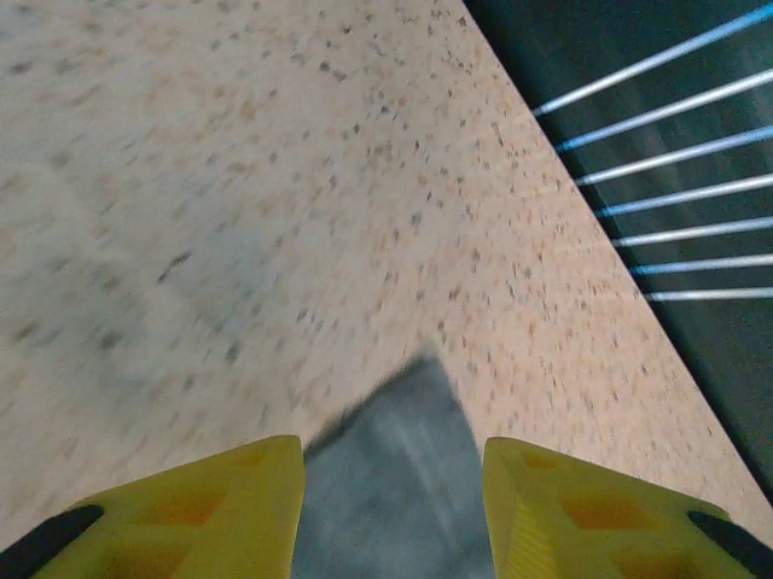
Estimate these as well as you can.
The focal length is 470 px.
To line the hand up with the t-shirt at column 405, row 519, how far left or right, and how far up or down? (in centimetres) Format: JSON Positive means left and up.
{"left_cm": -0.4, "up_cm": -5.6}
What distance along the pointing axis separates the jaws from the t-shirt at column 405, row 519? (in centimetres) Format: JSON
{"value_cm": 2.9}
